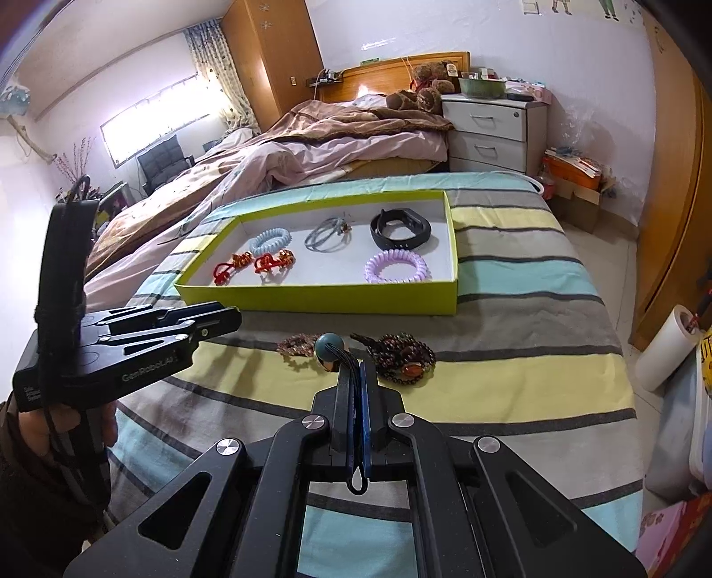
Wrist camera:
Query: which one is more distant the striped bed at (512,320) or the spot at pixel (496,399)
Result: The striped bed at (512,320).
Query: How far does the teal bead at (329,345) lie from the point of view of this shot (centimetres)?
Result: About 12.2cm.
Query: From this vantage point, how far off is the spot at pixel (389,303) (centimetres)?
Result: About 19.6cm.
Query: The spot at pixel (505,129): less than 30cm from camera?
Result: No.
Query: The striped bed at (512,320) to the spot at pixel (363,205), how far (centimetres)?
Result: About 20.9cm.
